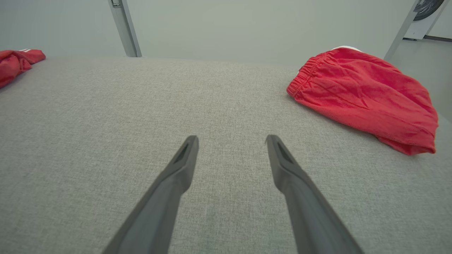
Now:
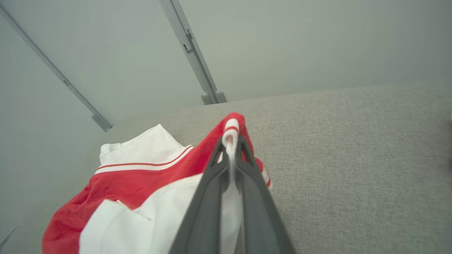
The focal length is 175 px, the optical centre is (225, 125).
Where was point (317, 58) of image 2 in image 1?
[235, 46]
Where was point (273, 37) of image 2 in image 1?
[202, 16]
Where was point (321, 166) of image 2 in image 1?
[211, 92]
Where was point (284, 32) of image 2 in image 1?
[211, 14]
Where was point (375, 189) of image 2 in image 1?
[241, 104]
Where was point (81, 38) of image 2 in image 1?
out of view
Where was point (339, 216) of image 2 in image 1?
[214, 115]
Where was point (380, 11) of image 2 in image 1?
[280, 19]
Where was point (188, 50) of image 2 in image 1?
[115, 4]
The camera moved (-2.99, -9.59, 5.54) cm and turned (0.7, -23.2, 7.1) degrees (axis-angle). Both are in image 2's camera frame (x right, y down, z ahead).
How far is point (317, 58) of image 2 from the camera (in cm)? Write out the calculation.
Same point in image 1: (235, 46)
Lens distortion: small
Without the rotation = (235, 46) rotated by (-0.7, 23.2, -7.1) degrees = (300, 35)
Parallax in y = 35 - 58 = -23 px
Pixels from centre = 35 - 125 = -90 px
Depth = (focal length * move down - pixels from centre * move ahead) / parallax = (175 * (-9.59) - (-90) * 5.54) / (-23) = (-1678.25 - (-498.6)) / (-23) = -1179.65 / (-23) = 51.3 cm
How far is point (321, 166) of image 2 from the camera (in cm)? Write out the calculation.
Same point in image 1: (211, 92)
Lens distortion: small
Without the rotation = (211, 92) rotated by (-0.7, 23.2, -7.1) degrees = (280, 90)
Parallax in y = 90 - 166 = -76 px
Pixels from centre = 90 - 125 = -35 px
Depth = (focal length * move down - pixels from centre * move ahead) / parallax = (175 * (-9.59) - (-35) * 5.54) / (-76) = (-1678.25 - (-193.9)) / (-76) = -1484.35 / (-76) = 19.5 cm
